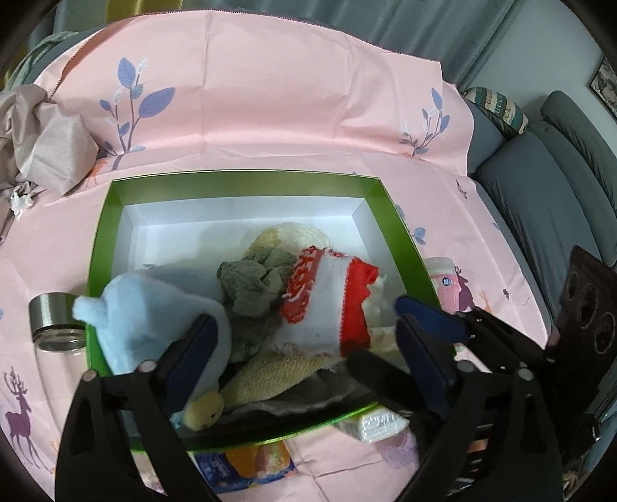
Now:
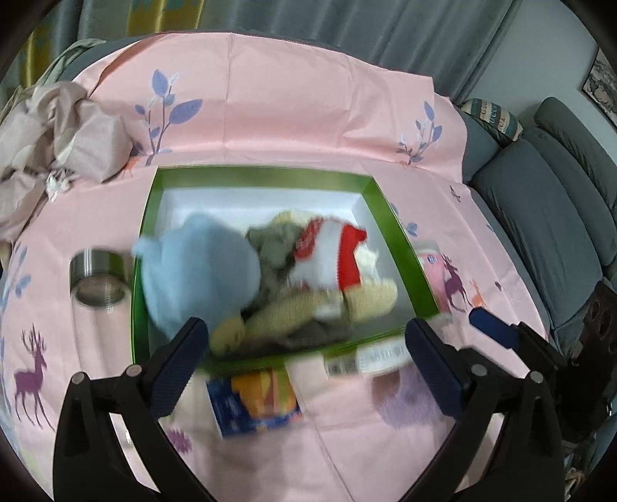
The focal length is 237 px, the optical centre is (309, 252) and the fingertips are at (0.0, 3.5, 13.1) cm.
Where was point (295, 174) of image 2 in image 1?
[285, 178]
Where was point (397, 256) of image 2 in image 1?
[404, 271]
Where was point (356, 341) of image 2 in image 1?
[359, 410]
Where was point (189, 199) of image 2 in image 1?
[155, 214]
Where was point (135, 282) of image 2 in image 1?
[88, 344]
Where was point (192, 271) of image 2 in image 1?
[143, 340]
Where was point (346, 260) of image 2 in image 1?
[352, 317]
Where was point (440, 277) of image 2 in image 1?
[455, 302]
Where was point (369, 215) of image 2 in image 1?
[373, 222]
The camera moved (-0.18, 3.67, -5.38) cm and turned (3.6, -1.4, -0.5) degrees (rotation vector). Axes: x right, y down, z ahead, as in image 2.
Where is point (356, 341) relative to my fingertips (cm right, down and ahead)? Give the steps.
Same point in image 1: (359, 410)
Lens distortion: too large to triangulate
Depth ≈ 16.8 cm
Right of the camera ≈ 3.5 cm
Down from the camera ≈ 6.7 cm
Offset = (right, down, depth) − fingertips = (3.5, 6.7, 16.8) − (0.0, 3.5, 13.1) = (3.5, 3.2, 3.7) cm
Between the fingers? no
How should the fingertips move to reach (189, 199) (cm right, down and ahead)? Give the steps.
Same point in image 1: (155, 214)
Lens distortion: large, but it mostly cancels out here
Corrected for the turn = (155, 214) rotated by (-3.6, 1.4, 0.5) degrees = (165, 228)
Disparity in y = 228 − 199 = 29 px
Pixels from centre = 228 − 252 = -24 px
Depth = (focal length × move down − pixels from centre × move ahead) / disparity = (237 × 3.67 − (-24) × (-5.38)) / 29 = (869.79 − 129.12) / 29 = 740.67 / 29 = 25.5 cm
Right of the camera ≈ -14.4 cm
Down from the camera ≈ -6.4 cm
Offset = (right, down, depth) − fingertips = (-14.4, -6.4, 25.5) − (0.0, 3.5, 13.1) = (-14.4, -9.9, 12.4) cm
Between the fingers? no
